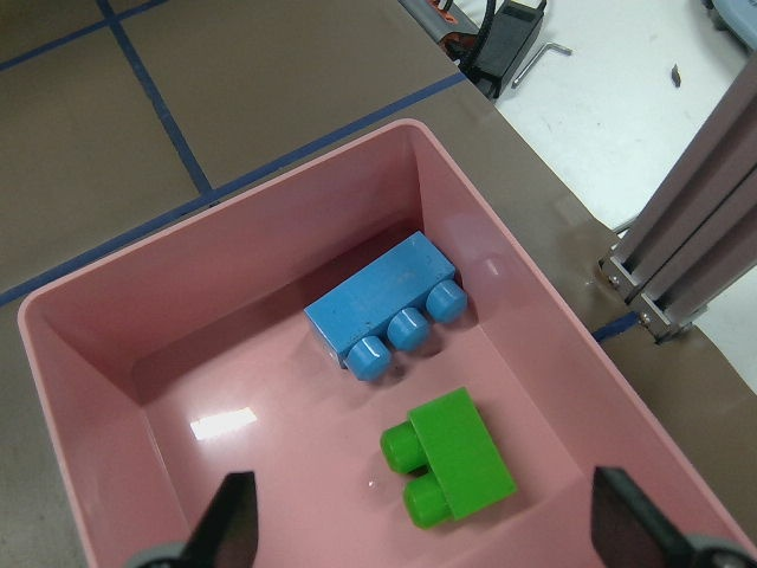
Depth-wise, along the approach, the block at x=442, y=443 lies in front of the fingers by 5.6 inches.
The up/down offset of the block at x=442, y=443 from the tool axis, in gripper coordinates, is 1.8 inches down.
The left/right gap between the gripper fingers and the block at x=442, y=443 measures 0.9 inches right.
